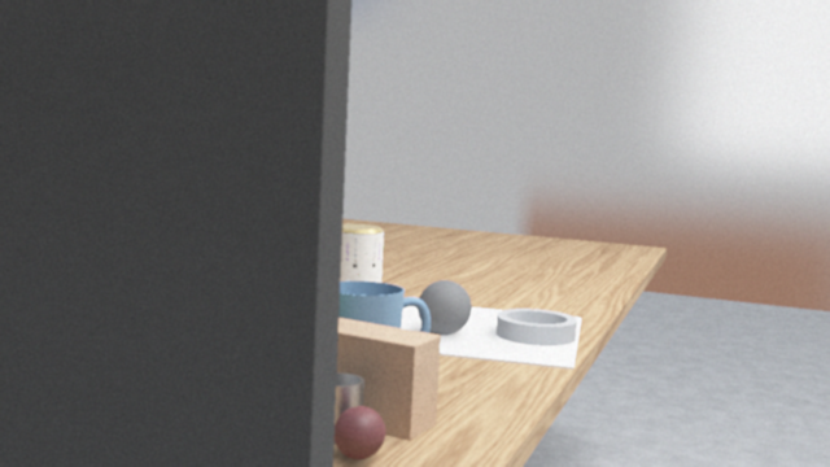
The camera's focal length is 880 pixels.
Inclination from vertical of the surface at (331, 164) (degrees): 0°
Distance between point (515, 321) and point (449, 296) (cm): 8.8 cm
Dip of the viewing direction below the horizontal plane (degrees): 7°
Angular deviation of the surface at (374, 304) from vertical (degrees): 1°
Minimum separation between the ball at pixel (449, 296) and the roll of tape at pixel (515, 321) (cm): 3.4 cm
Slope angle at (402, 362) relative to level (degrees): 90°
